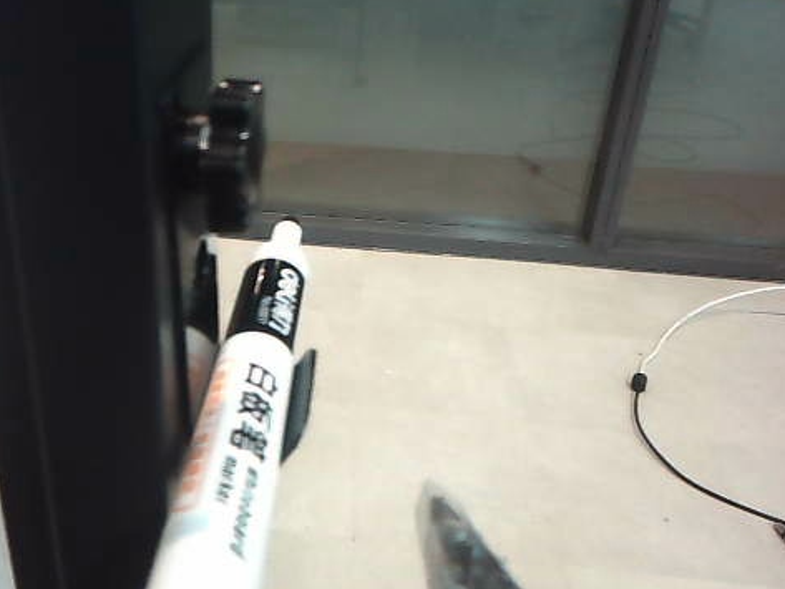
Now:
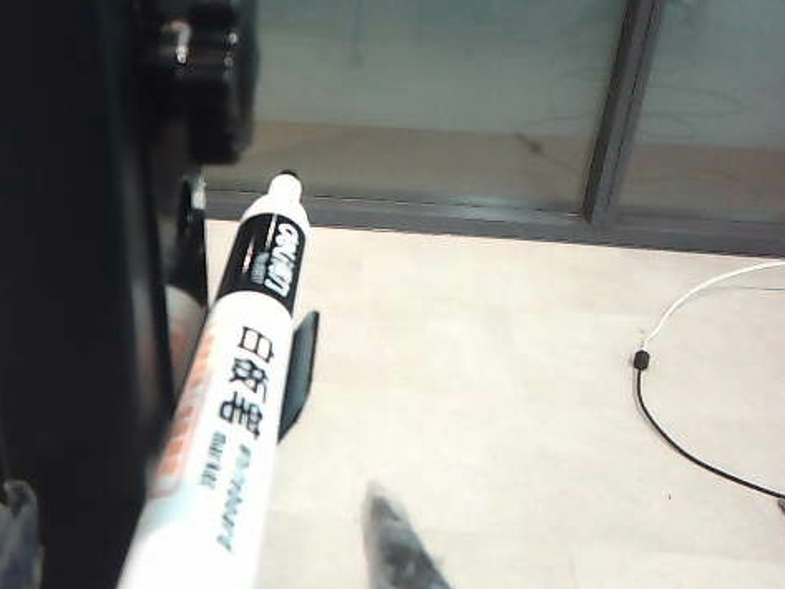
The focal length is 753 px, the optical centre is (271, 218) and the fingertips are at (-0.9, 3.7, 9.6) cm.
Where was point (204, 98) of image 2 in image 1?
[222, 183]
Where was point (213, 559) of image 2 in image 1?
[227, 563]
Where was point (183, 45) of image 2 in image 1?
[204, 140]
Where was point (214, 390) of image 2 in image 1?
[226, 420]
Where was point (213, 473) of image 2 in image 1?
[226, 491]
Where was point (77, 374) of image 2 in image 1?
[112, 403]
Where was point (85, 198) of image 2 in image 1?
[124, 257]
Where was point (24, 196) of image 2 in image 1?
[74, 254]
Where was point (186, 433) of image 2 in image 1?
[203, 457]
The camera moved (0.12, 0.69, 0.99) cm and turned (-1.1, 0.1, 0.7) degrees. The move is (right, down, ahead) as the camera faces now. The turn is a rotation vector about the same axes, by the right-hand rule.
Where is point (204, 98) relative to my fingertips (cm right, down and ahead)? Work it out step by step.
Same point in image 1: (222, 183)
Lens distortion: small
Without the rotation = (222, 183) rotated by (1.1, -0.1, -0.7) degrees = (220, 169)
Shift in y = 169 - 98 = 71 px
Pixels from centre = 169 - 218 = -49 px
Depth = (focal length * move down - pixels from centre * move ahead) / shift = (753 * 0.69 - (-49) * 0.99) / 71 = (519.57 - (-48.51)) / 71 = 568.08 / 71 = 8.0 cm
Right of the camera = (x - centre x) * depth / focal length = (204 - 271) * 8.0 / 753 = -0.7 cm
Down from the camera = (y - centre y) * depth / focal length = (98 - 218) * 8.0 / 753 = -1.3 cm
Offset = (right, down, depth) - fingertips = (-0.7, -1.3, 8.0) - (-0.9, 3.7, 9.6) = (0.2, -5.0, -1.6) cm
Is that point where the fingertips would close? no
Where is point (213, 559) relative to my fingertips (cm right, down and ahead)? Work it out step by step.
Same point in image 1: (227, 563)
Lens distortion: small
Without the rotation = (227, 563) rotated by (1.1, -0.1, -0.7) degrees = (230, 546)
Shift in x = 230 - 213 = 17 px
Pixels from centre = 230 - 271 = -41 px
Depth = (focal length * move right - pixels from centre * move ahead) / shift = (753 * 0.12 - (-41) * 0.99) / 17 = (90.36 - (-40.59)) / 17 = 130.95 / 17 = 7.7 cm
Right of the camera = (x - centre x) * depth / focal length = (213 - 271) * 7.7 / 753 = -0.6 cm
Down from the camera = (y - centre y) * depth / focal length = (559 - 218) * 7.7 / 753 = 3.5 cm
Offset = (right, down, depth) - fingertips = (-0.6, 3.5, 7.7) - (-0.9, 3.7, 9.6) = (0.3, -0.2, -1.9) cm
Is that point where the fingertips would close? maybe
